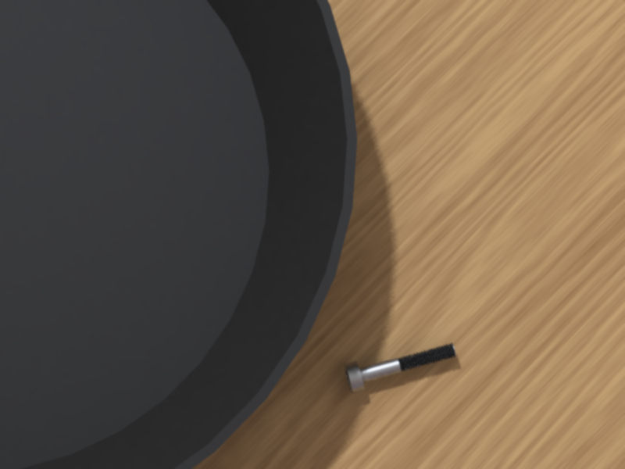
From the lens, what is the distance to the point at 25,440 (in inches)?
28.86

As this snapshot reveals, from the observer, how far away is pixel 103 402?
28.94 inches

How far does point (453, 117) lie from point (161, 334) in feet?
0.376

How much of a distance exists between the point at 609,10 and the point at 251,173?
126 mm

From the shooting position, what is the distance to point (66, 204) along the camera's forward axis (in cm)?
74.7

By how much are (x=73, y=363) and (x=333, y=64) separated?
0.403ft

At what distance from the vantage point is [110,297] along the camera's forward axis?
0.742 meters

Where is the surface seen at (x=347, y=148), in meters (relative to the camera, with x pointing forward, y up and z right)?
(0.709, 0.025, 0.010)

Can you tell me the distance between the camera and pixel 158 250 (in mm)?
744

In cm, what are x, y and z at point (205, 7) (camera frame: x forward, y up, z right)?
(76.0, 7.2, -3.4)

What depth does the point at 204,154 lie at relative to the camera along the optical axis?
750 millimetres

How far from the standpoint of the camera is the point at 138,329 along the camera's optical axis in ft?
2.427

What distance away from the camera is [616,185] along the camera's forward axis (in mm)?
752

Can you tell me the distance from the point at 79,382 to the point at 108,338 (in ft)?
0.054

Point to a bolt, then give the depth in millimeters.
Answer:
(394, 366), 734 millimeters
